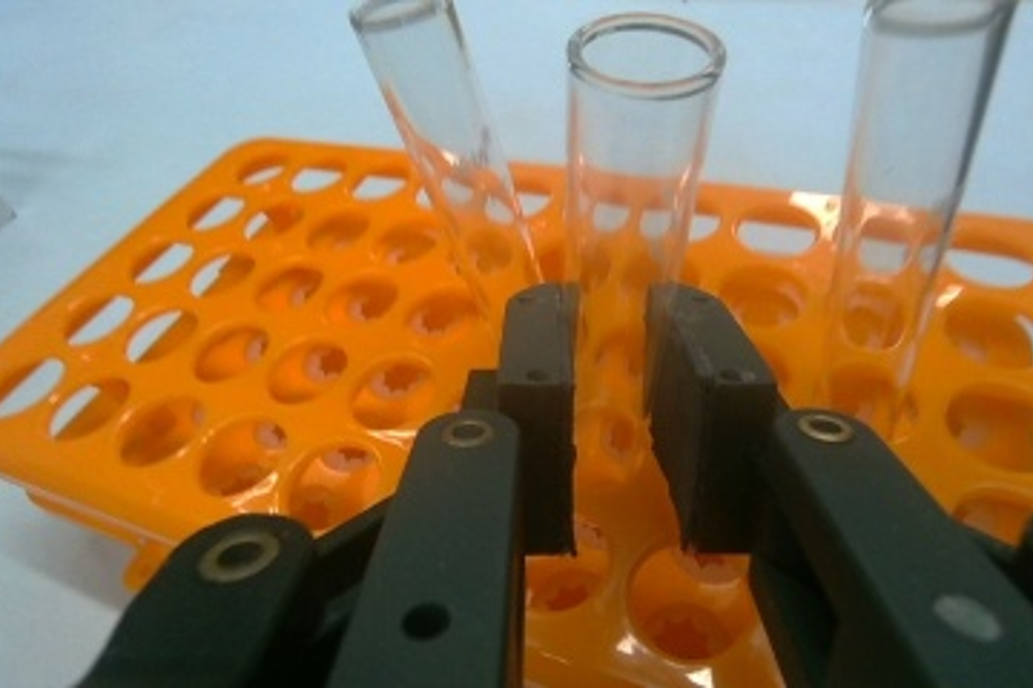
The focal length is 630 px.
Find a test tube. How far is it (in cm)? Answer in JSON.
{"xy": [931, 38], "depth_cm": 6.9}
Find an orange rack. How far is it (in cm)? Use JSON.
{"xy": [222, 382], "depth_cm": 13.7}
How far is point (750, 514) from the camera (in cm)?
8.1
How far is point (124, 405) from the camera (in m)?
0.136
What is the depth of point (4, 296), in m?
0.250
